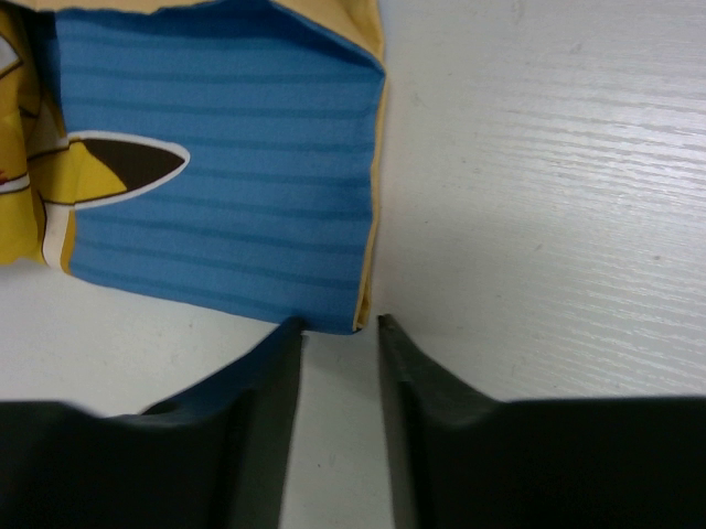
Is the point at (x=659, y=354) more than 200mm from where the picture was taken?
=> nope
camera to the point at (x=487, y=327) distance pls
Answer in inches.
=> The camera is 5.5in from the point at (x=487, y=327).
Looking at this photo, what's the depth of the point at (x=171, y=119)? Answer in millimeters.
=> 166mm from the camera.
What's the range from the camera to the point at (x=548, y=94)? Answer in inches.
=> Approximately 5.0in.
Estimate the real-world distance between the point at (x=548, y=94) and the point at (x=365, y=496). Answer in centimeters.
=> Roughly 15.1cm in a straight line.
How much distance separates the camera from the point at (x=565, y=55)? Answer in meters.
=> About 0.124m from the camera.
